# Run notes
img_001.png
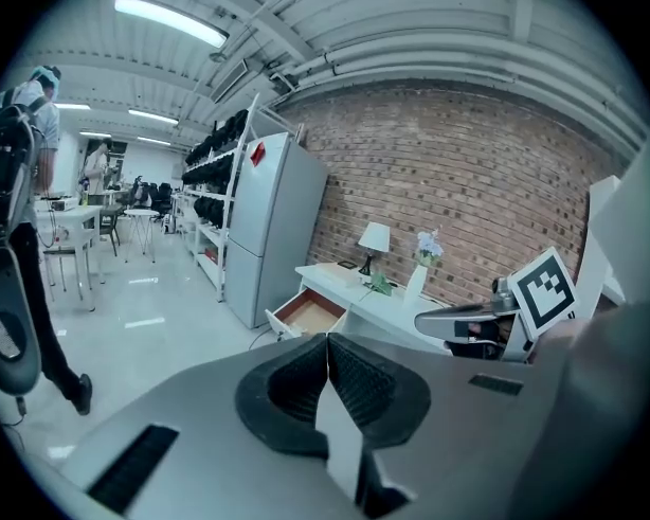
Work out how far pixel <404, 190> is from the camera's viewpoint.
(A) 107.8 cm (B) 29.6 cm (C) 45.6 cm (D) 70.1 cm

A

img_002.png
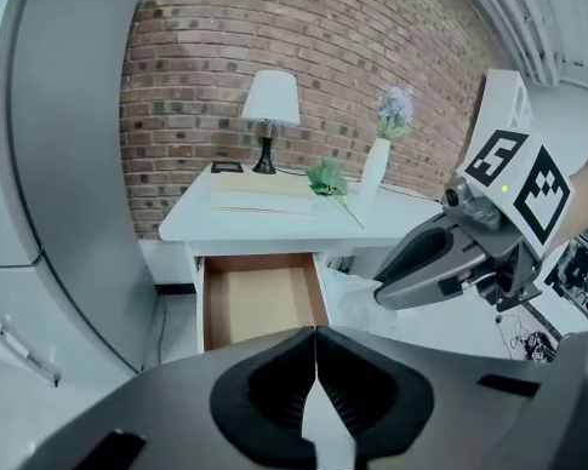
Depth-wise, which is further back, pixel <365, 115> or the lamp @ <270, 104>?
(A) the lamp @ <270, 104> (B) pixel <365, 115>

B

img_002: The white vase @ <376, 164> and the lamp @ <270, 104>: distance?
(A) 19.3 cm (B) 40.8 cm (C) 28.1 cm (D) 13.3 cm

B

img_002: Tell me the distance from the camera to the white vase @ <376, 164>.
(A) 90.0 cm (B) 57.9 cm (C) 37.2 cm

B

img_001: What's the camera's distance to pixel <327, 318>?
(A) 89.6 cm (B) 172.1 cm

A

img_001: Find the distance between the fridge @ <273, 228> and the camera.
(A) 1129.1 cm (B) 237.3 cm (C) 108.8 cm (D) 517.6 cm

C

